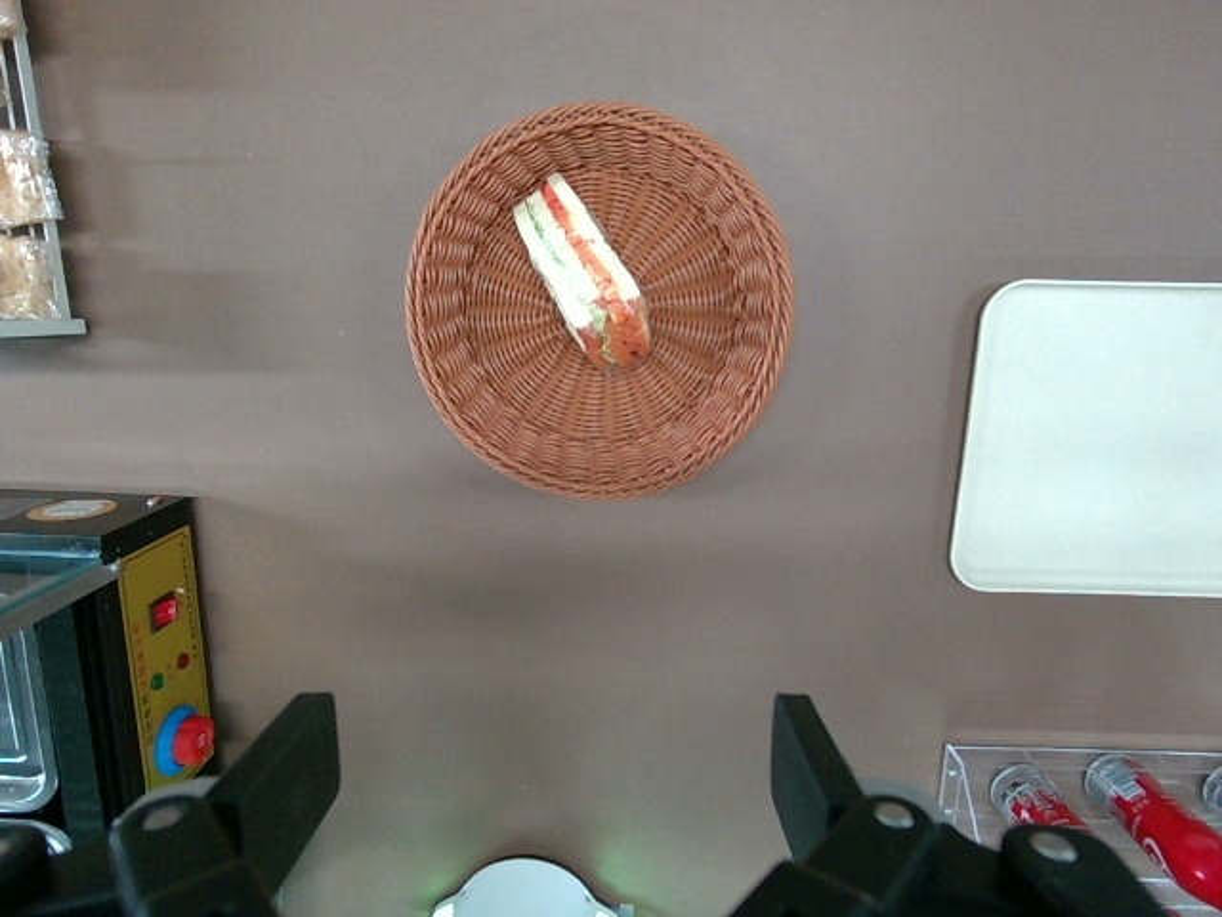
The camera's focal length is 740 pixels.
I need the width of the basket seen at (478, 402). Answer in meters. 0.292
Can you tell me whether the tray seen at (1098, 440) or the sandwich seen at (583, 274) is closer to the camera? sandwich
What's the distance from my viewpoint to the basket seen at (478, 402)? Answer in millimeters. 599
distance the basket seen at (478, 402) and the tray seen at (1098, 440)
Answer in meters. 0.521
